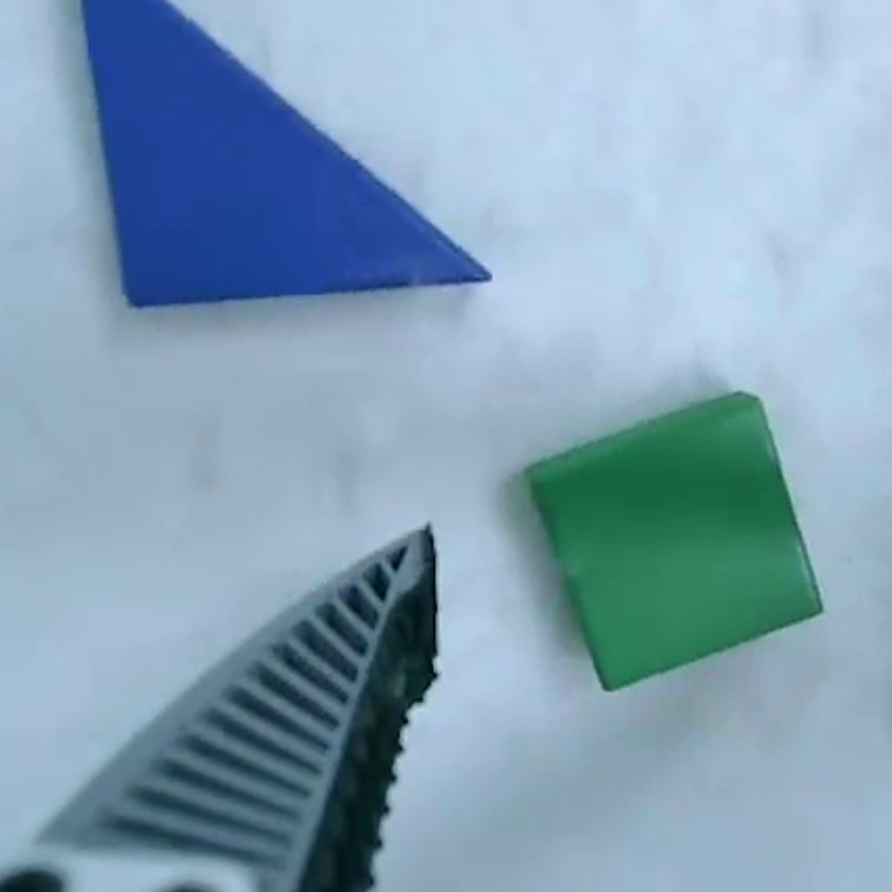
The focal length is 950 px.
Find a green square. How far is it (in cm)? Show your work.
Location: (672, 541)
Edge pixels: (636, 425), (720, 650)
Span in the image = √((720 - 636)² + (650 - 425)²) = 240 px
Physical span ≈ 3.7 cm
Distance from the camera = focal length × physical span / span in the image = 950 × 3.7 / 240 = 14.6 cm
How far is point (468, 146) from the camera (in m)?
0.136
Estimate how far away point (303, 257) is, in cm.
12.8
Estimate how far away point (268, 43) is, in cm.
13.1
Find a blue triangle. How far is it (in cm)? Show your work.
Location: (230, 175)
Edge pixels: (124, 290), (285, 100)
Span in the image = √((285 - 124)² + (290 - 100)²) = 249 px
Physical span ≈ 3.3 cm
Distance from the camera = focal length × physical span / span in the image = 950 × 3.3 / 249 = 12.6 cm
